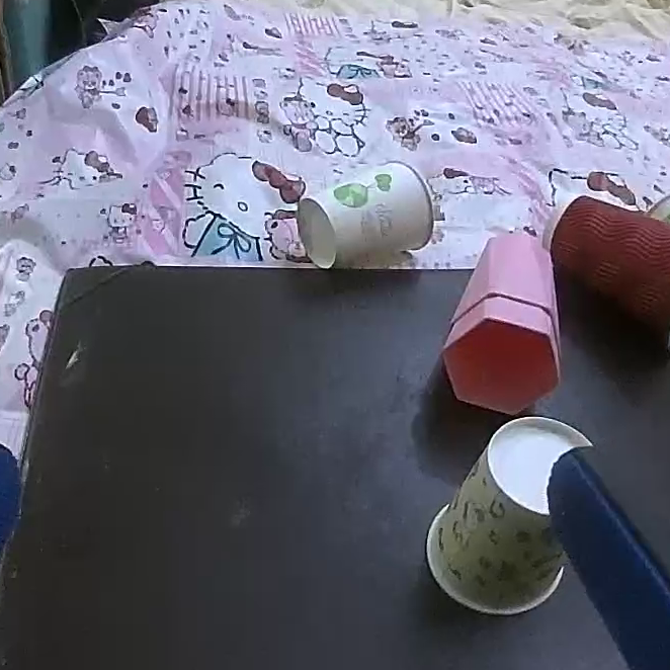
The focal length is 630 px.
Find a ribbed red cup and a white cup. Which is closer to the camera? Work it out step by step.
Ribbed red cup: pixel (658, 271), depth ≈ 36.5 cm
White cup: pixel (377, 212), depth ≈ 42.7 cm
Compare the depths: 36.5 < 42.7
Answer: ribbed red cup
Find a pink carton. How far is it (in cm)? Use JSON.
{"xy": [500, 353], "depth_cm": 32.4}
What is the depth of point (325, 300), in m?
0.42
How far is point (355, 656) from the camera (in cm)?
23.0
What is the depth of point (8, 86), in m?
0.55
